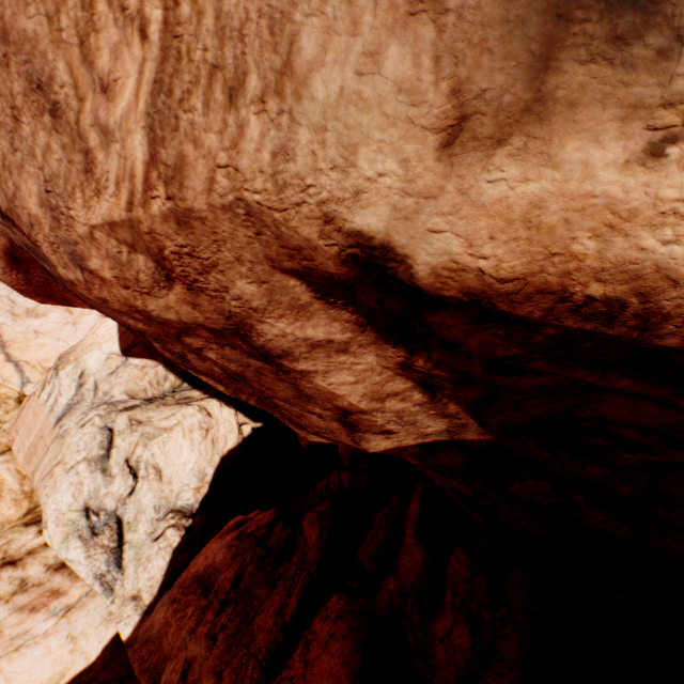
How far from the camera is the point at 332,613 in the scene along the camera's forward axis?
6.95 m

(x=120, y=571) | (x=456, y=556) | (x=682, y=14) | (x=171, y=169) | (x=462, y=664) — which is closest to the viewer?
(x=682, y=14)

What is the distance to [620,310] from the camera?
1724 mm

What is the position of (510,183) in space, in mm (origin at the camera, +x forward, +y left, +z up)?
(1680, -827, 779)

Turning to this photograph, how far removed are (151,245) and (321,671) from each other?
784cm

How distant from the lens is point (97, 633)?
941 centimetres

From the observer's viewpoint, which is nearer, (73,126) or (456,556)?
(73,126)

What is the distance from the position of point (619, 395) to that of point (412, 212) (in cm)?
225

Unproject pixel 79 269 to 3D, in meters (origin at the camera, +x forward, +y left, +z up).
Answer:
(3.37, 2.59, 0.71)

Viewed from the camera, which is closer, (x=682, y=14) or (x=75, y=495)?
(x=682, y=14)

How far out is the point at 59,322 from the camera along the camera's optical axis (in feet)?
49.8

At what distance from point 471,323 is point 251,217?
1632 mm

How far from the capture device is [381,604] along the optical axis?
715 cm

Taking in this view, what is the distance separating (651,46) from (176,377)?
15659 mm

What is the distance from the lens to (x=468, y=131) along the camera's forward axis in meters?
1.65

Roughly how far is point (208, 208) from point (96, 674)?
12874 mm

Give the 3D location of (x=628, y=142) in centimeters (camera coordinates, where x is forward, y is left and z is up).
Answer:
(152, -127, 89)

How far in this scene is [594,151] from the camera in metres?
1.55

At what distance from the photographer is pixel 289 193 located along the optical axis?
6.81ft

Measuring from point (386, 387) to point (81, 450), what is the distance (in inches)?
449

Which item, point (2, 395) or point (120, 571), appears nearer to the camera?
point (120, 571)

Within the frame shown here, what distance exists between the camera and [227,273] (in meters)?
2.77

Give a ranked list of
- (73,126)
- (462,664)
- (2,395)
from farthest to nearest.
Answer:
(2,395), (462,664), (73,126)
